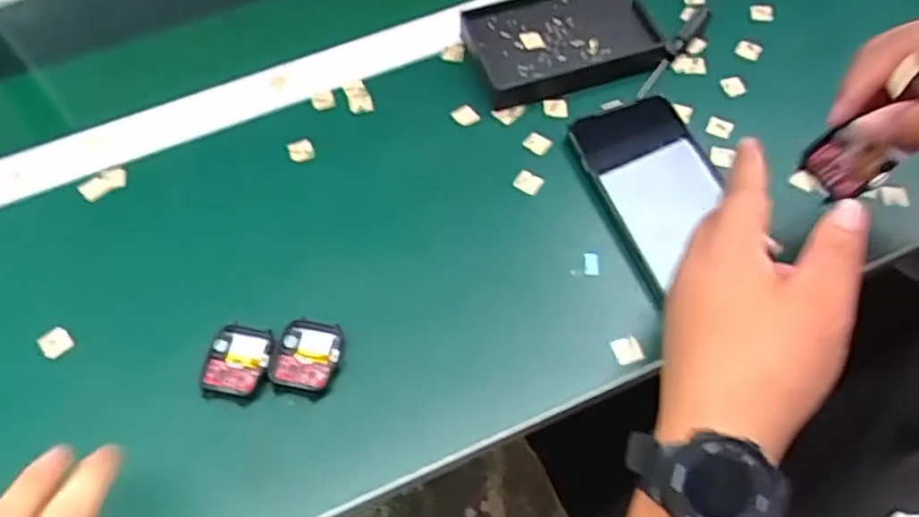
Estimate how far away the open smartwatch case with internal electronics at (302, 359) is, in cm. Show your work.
Edges: (315, 321), (298, 393)
True size ~ 4.4 cm
Size in pixels = sqrt((315 - 298)**2 + (393 - 321)**2) = 74 px
Focal length ~ 690 px
Depth = focal length * true size / size in pixels = 690 * 4.4 / 74 = 41.0 cm
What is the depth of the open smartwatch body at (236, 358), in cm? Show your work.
Edges: (246, 326), (229, 398)
True size ~ 4.4 cm
Size in pixels = sqrt((246 - 229)**2 + (398 - 326)**2) = 74 px
Depth = focal length * true size / size in pixels = 690 * 4.4 / 74 = 41.0 cm
